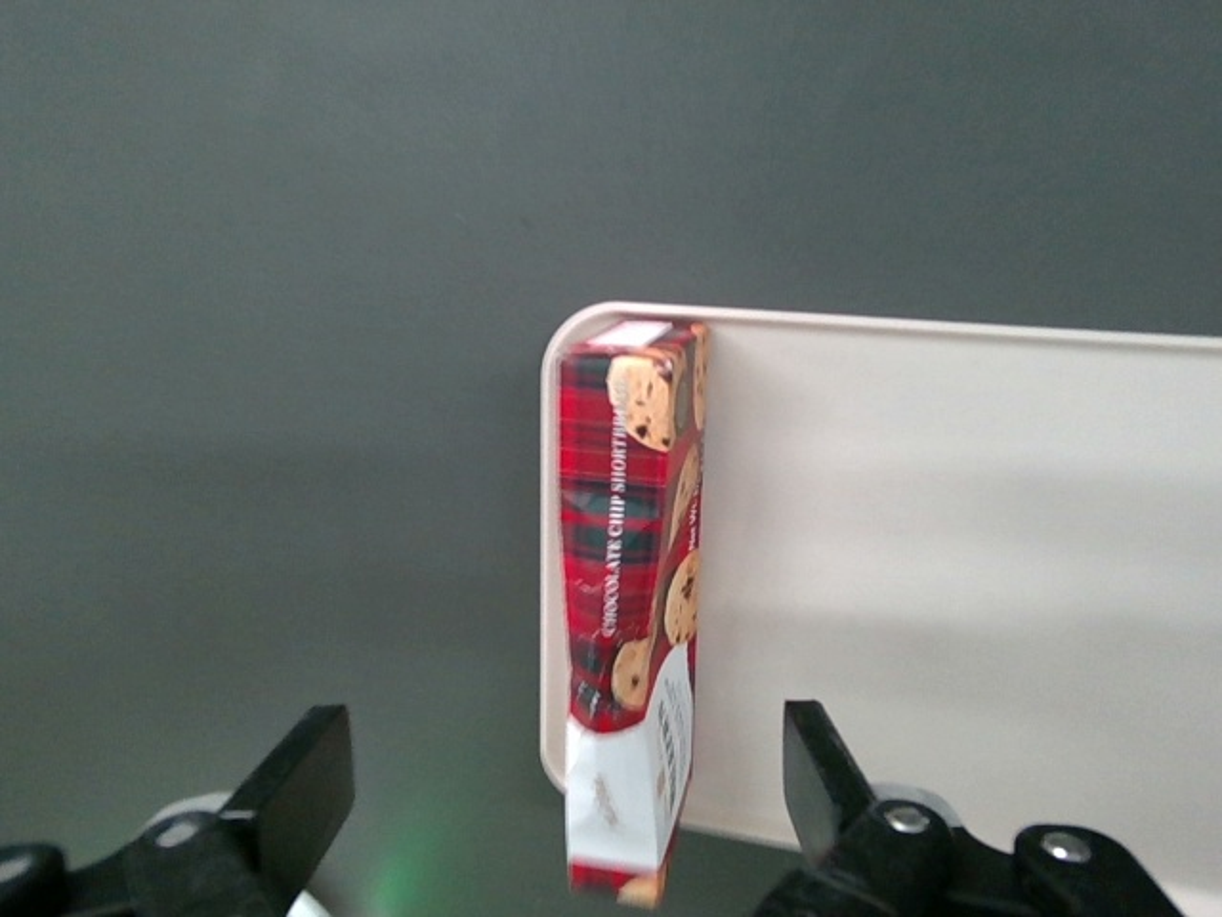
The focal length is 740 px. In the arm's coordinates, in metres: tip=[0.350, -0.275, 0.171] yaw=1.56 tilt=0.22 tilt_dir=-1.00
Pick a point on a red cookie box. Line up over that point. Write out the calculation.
Red cookie box: at (631, 595)
Where the gripper would land: (605, 601)
Error right in the image ≈ 0.007 m
Error up in the image ≈ 0.001 m
Image right, in the arm's axes = (cos(yaw), sin(yaw)) = (cos(1.56), sin(1.56)) = (0.011, 1.000)
Image up, in the arm's axes = (-sin(yaw), cos(yaw)) = (-1.000, 0.011)
Move = error right × image right + error up × image up = 0.007 × (0.011, 1.000) + 0.001 × (-1.000, 0.011) = (-0.001, 0.007) m
New position = tip + move = (0.350, -0.275) + (-0.001, 0.007) = (0.349, -0.268) m
Length of the move = √((-0.001)² + 0.007²) = 0.007 m
Already lined up (within 0.02 m)? 0.007 < 0.02, so yes
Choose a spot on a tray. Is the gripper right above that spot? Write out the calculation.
Tray: at (917, 574)
Where the gripper would land: (605, 601)
Error right in the image ≈ 0.108 m
Error up in the image ≈ -0.032 m (measured in the arm's xy plane; from this camera angle, the point appears above the landing spot)
Image right, in the arm's axes = (cos(yaw), sin(yaw)) = (cos(1.56), sin(1.56)) = (0.011, 1.000)
Image up, in the arm's axes = (-sin(yaw), cos(yaw)) = (-1.000, 0.011)
Move = error right × image right + error up × image up = 0.108 × (0.011, 1.000) + (-0.032) × (-1.000, 0.011) = (0.033, 0.108) m
New position = tip + move = (0.350, -0.275) + (0.033, 0.108) = (0.383, -0.167) m
Length of the move = √(0.033² + 0.108²) = 0.113 m
Lined up (within 0.02 m)? 0.113 ≥ 0.02, so no
